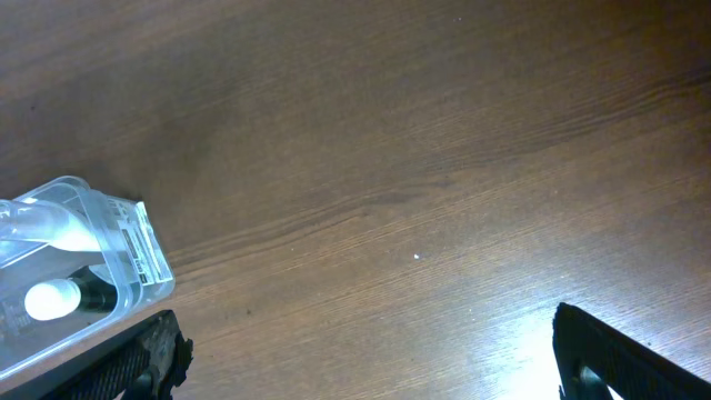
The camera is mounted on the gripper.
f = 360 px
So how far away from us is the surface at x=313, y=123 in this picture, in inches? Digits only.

16.0

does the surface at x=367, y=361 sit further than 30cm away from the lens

yes

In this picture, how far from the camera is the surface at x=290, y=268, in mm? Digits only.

389

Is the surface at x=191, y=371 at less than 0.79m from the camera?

yes

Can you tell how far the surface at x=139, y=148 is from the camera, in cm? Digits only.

41.3

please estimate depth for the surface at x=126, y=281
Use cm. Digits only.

31.0

